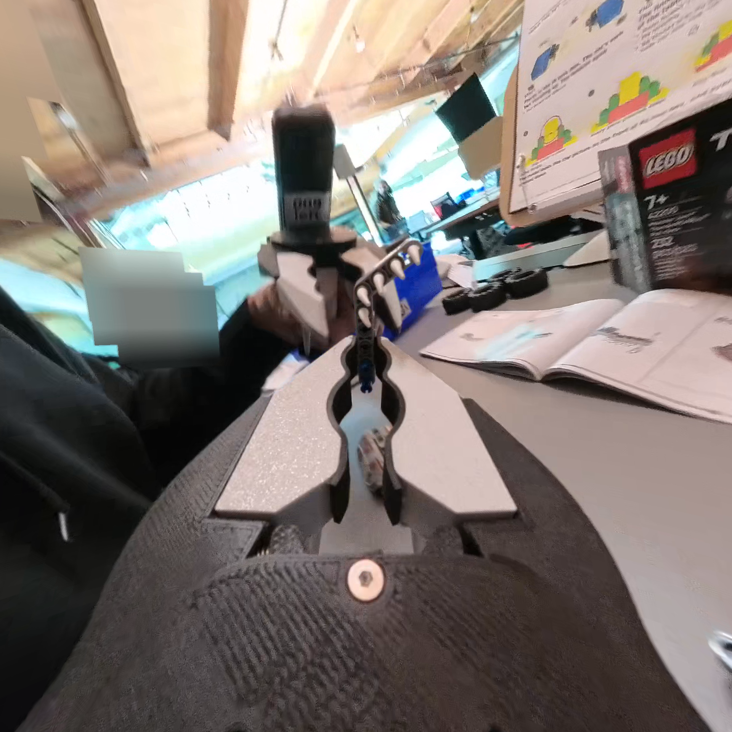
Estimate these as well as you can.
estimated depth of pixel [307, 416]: 87 mm
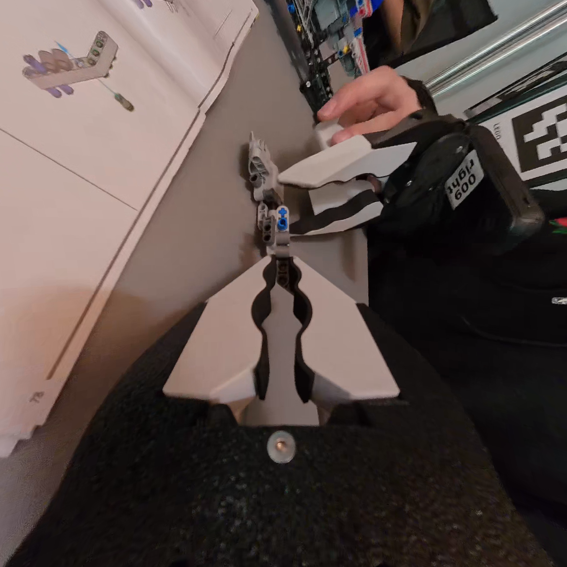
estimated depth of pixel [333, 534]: 39 mm
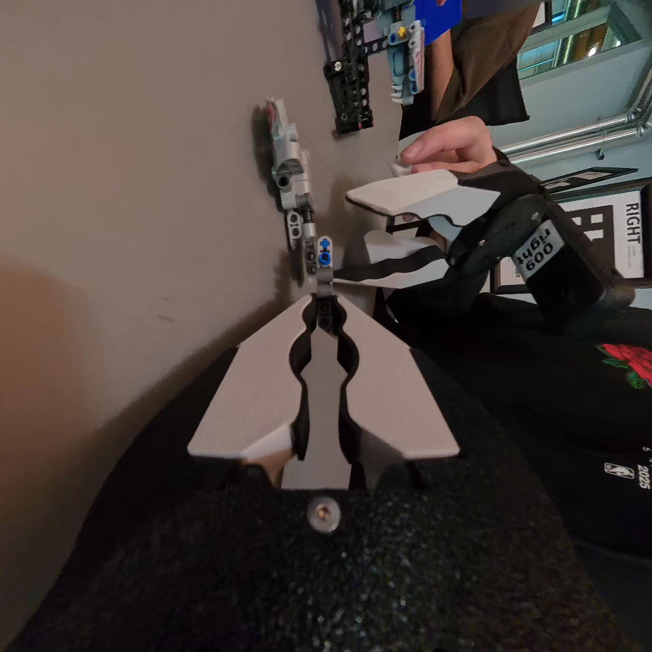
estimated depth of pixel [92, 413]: 80 mm
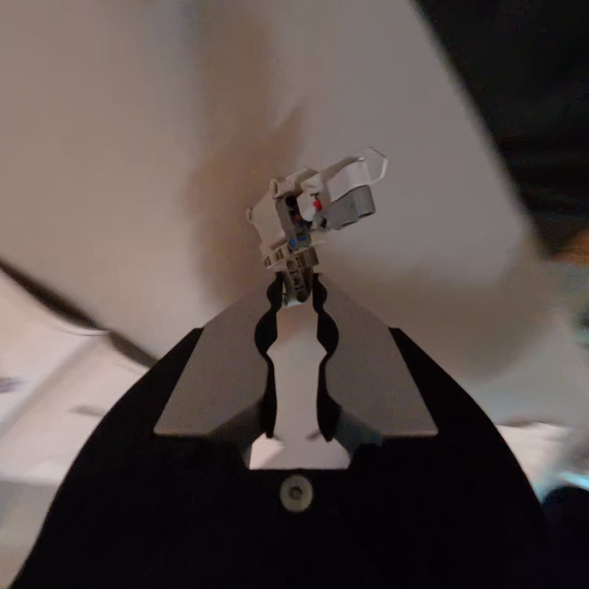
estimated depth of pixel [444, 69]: 200 mm
